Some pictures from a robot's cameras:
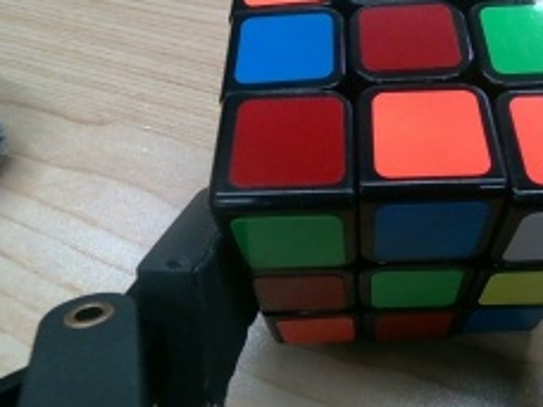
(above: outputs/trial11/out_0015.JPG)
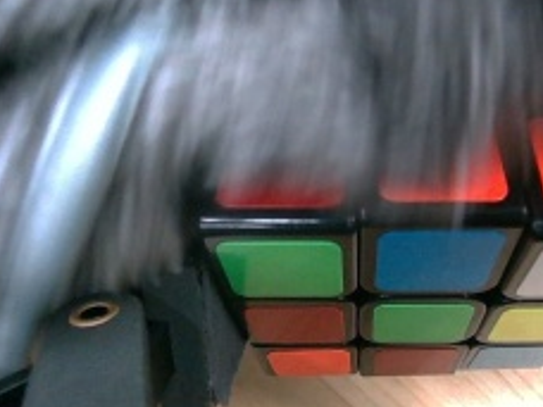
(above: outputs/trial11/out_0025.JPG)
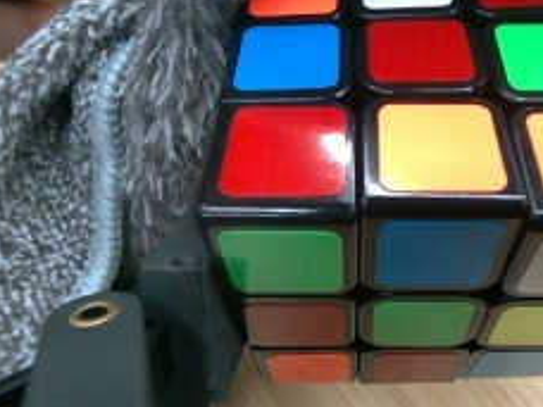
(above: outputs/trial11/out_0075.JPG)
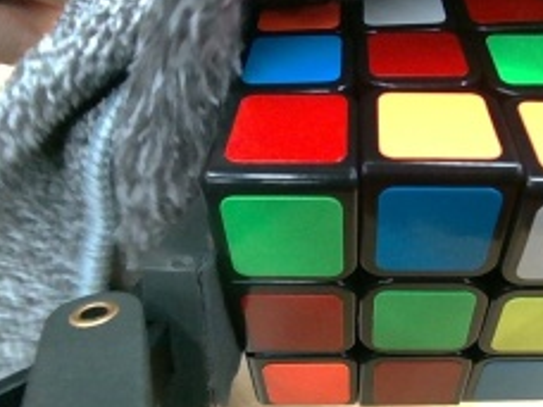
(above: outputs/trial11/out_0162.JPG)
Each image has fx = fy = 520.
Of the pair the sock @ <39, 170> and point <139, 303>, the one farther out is the sock @ <39, 170>.
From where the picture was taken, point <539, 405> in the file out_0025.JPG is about 12.5 cm away.
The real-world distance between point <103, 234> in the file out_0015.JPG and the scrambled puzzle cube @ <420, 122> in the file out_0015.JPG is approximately 9.8 cm.
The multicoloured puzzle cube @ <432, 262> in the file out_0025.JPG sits 7.1 cm from the camera.
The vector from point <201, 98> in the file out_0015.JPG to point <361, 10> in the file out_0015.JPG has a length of 9.0 cm.
